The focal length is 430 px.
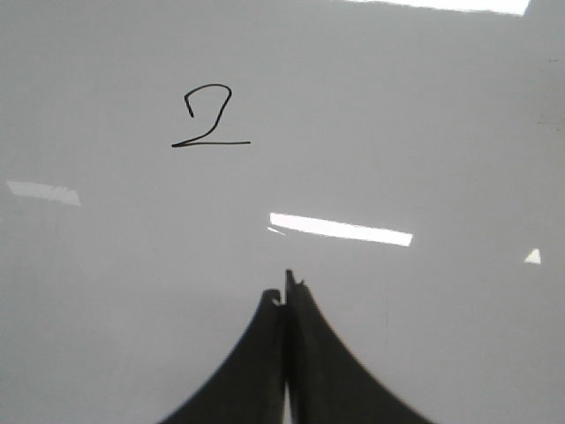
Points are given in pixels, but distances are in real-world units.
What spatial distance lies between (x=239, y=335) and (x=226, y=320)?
0.016m

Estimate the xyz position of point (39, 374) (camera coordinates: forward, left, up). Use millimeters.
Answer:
(364, 200, -144)

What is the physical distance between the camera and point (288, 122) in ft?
1.246

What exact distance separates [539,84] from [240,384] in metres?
0.403

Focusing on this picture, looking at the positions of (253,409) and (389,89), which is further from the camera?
(389,89)

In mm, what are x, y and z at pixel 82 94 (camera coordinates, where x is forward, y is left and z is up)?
(394, 177, 96)

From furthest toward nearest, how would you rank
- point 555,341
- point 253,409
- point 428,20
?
point 428,20
point 555,341
point 253,409

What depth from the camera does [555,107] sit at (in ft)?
1.222

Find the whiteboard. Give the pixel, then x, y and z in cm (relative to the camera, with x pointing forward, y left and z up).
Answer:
(424, 132), at (37.3, -12.3, 5.9)

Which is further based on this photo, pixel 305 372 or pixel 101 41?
pixel 101 41

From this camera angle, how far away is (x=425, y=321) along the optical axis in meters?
0.352

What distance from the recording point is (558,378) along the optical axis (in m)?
0.343

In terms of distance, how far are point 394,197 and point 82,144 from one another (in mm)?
275

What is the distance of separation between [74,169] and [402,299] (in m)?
0.300

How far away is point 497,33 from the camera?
0.385m

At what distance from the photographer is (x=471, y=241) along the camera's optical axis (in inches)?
14.09

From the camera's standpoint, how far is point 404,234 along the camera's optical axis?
361 mm

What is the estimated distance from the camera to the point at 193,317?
1.187ft
